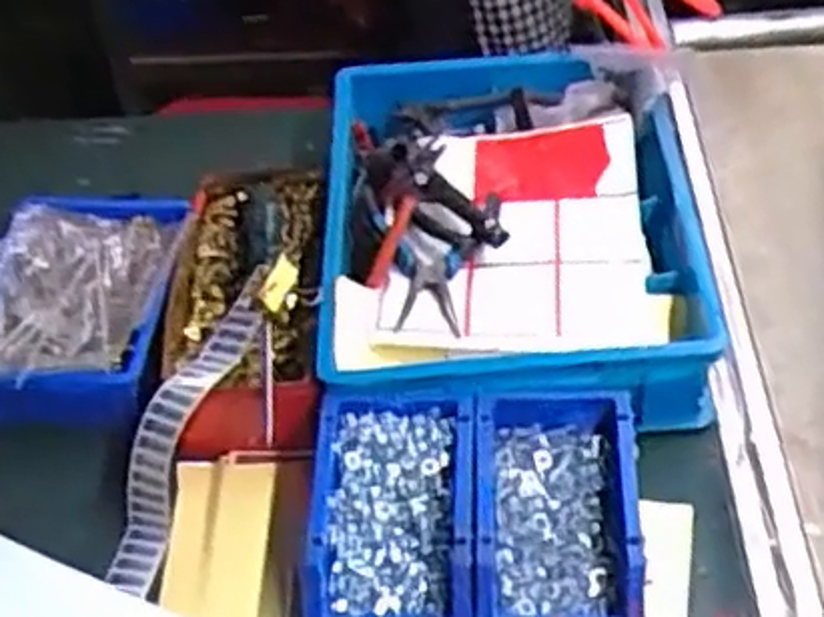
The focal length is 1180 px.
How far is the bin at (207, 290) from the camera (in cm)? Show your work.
Endpoints: (236, 173), (223, 454)
Physical size ≈ 21.5 cm
Size in the image = √((236 − 223)² + (454 − 173)²) = 281 px
Distance = focal length × physical size / size in the image = 1180 × 21.5 / 281 = 90.3 cm
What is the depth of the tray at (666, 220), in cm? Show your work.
Endpoints: (318, 308), (722, 310)
Physical size ≈ 31.1 cm
Size in the image = √((722 − 318)² + (310 − 308)²) = 404 px
Distance = focal length × physical size / size in the image = 1180 × 31.1 / 404 = 90.8 cm
